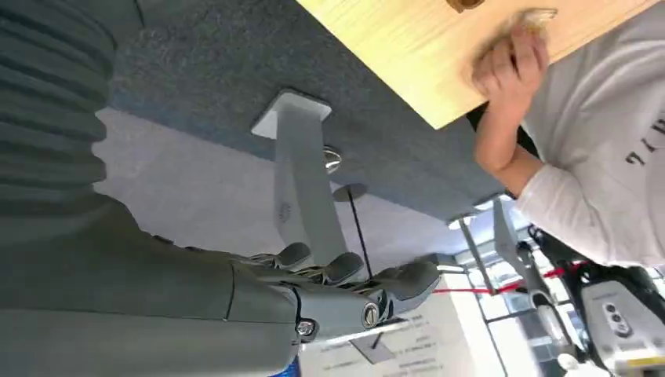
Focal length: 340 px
the surface at [259, 122] z distance from camera (m): 1.6
est. distance the surface at [249, 31] to the surface at [259, 122] (m): 0.5
closer to viewer the surface at [249, 31] vs the surface at [427, 332]: surface at [249, 31]
